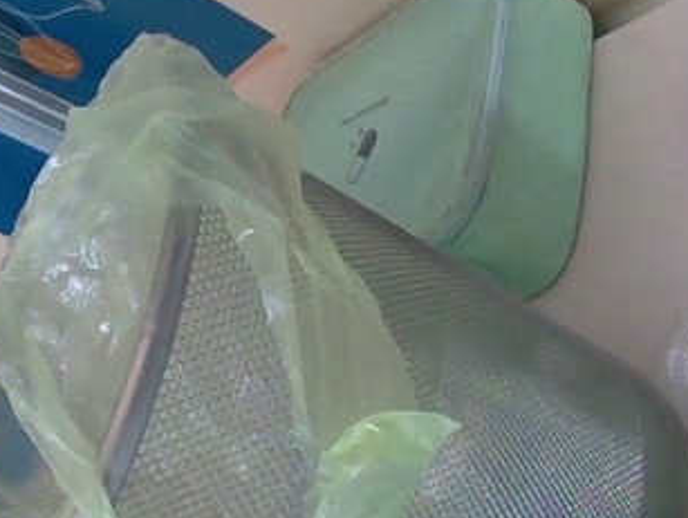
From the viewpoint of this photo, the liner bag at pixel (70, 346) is 9.1 inches away.
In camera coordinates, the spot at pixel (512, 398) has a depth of 13.1 inches.
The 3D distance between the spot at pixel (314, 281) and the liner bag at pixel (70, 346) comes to 3.0 inches.
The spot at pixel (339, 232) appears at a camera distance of 11.4 inches.
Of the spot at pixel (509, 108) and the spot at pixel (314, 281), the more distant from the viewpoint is the spot at pixel (509, 108).
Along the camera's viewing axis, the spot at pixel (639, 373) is 16.2 inches out.
